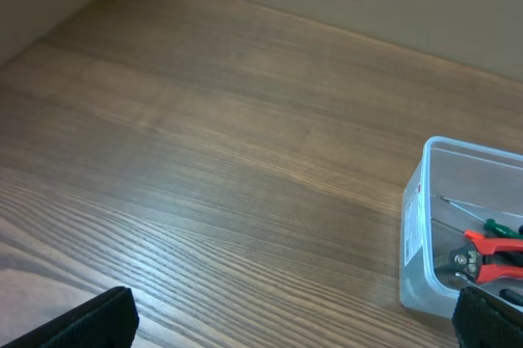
Prompt: How far is it from the fingertips to the container at pixel (519, 189) (inches)?
Response: 16.7 inches.

